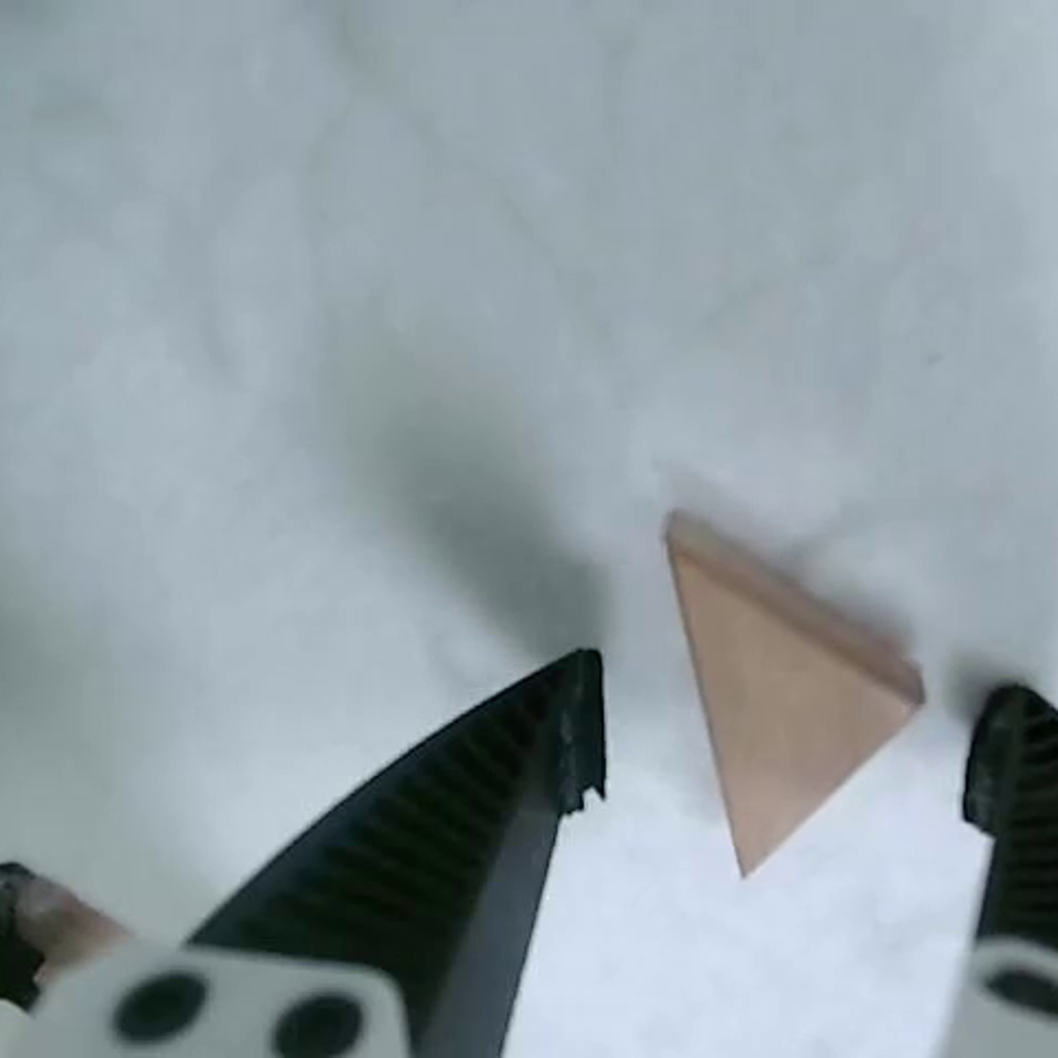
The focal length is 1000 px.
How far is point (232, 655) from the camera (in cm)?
13.4
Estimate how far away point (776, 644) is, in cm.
11.9
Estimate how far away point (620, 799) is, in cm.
14.0
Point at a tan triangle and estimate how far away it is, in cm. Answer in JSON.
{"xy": [774, 664], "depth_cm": 12.1}
